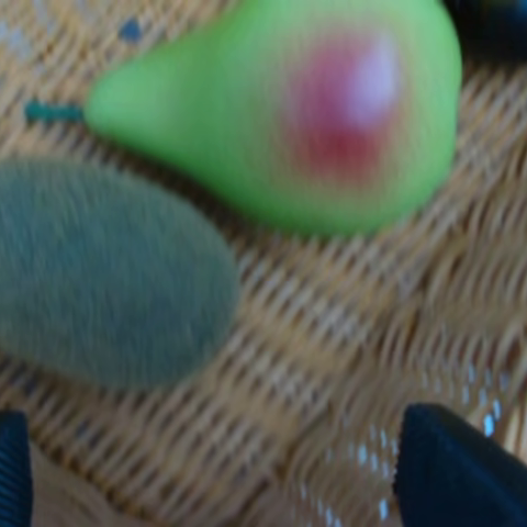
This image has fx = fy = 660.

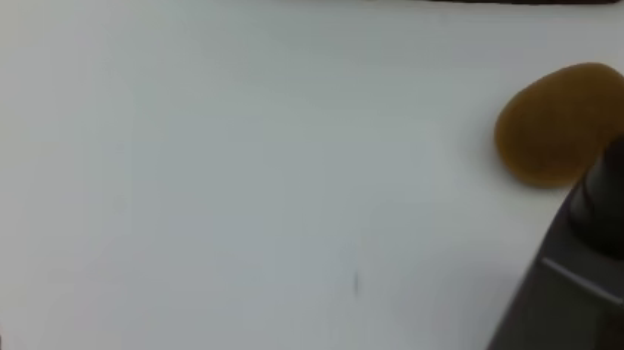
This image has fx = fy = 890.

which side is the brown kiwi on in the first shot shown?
left
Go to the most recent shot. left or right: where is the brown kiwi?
right
